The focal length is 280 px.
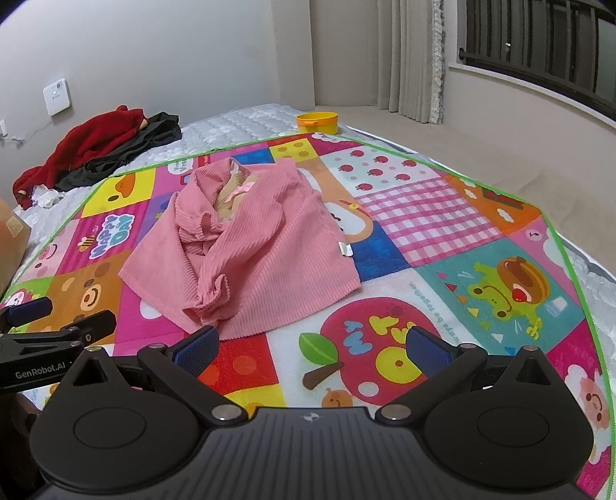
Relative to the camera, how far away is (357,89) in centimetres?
154.8

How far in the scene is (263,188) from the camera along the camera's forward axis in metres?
0.42

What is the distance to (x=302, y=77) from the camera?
133.9 centimetres

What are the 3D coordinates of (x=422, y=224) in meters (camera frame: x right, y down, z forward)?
(0.169, -0.055, 0.418)

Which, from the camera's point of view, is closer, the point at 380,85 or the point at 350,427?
the point at 350,427

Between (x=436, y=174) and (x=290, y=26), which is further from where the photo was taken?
(x=290, y=26)

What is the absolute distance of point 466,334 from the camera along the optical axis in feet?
0.88

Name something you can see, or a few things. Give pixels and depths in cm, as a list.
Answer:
- mat (443, 215): 43.7 cm

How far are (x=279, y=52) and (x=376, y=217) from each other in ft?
4.22

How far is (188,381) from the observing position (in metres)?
0.07

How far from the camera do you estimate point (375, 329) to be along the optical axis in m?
0.28

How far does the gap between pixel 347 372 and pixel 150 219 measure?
46.2cm

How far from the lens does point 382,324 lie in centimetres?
28.8

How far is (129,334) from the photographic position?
298 mm

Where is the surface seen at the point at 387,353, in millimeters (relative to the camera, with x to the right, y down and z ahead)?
(73, 89, 259)

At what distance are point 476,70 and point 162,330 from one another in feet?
5.28

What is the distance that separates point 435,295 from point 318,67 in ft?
5.10

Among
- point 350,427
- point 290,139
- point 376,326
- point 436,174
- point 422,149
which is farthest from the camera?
point 422,149
